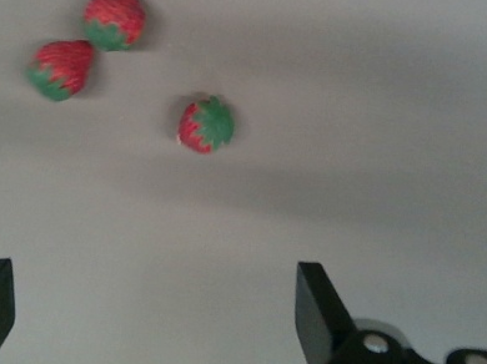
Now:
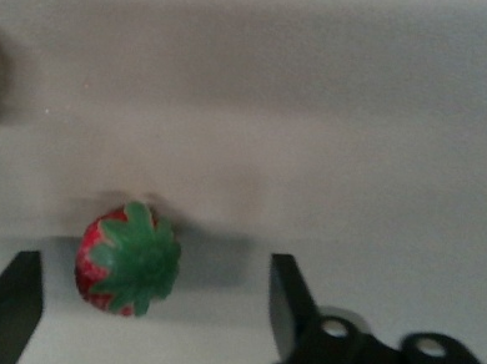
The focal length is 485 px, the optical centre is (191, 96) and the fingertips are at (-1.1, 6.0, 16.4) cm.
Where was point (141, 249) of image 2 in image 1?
[218, 117]
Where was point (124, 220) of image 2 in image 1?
[208, 103]
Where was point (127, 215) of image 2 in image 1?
[210, 101]
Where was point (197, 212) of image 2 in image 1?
[242, 107]
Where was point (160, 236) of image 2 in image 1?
[226, 113]
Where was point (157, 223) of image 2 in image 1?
[224, 107]
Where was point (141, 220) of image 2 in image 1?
[217, 104]
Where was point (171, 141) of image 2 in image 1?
[233, 66]
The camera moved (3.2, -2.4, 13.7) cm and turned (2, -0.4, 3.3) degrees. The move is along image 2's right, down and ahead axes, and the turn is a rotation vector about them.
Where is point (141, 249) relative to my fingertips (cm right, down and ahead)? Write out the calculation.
Same point in image 1: (218, 117)
Lens distortion: small
Corrected for the turn = (218, 117) rotated by (-2, 0.4, -3.3) degrees = (223, 132)
Parallax in y = 132 - 249 = -117 px
Pixels from centre = 132 - 96 = 36 px
Depth = (focal length * move down - pixels from centre * move ahead) / parallax = (485 * (-2.4) - 36 * 13.7) / (-117) = (-1164 - 493.2) / (-117) = -1657.2 / (-117) = 14.2 cm
Right of the camera = (x - centre x) * depth / focal length = (141 - 191) * 14.2 / 485 = -1.5 cm
Down from the camera = (y - centre y) * depth / focal length = (249 - 96) * 14.2 / 485 = 4.5 cm
From the fingertips = (right, down, depth) - fingertips = (-1.5, 4.5, 14.2) - (-1.1, 6.0, 16.4) = (-0.4, -1.5, -2.2) cm
Between the fingers? maybe
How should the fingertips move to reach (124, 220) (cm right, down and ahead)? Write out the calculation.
Same point in image 1: (208, 103)
Lens distortion: small
Corrected for the turn = (208, 103) rotated by (-2, 0.4, -3.3) degrees = (212, 119)
Parallax in y = 119 - 220 = -101 px
Pixels from centre = 119 - 96 = 23 px
Depth = (focal length * move down - pixels from centre * move ahead) / parallax = (485 * (-2.4) - 23 * 13.7) / (-101) = (-1164 - 315.1) / (-101) = -1479.1 / (-101) = 14.6 cm
Right of the camera = (x - centre x) * depth / focal length = (124 - 191) * 14.6 / 485 = -2.0 cm
Down from the camera = (y - centre y) * depth / focal length = (220 - 96) * 14.6 / 485 = 3.7 cm
From the fingertips = (right, down, depth) - fingertips = (-2.0, 3.7, 14.6) - (-1.1, 6.0, 16.4) = (-0.9, -2.3, -1.8) cm
Between the fingers? no
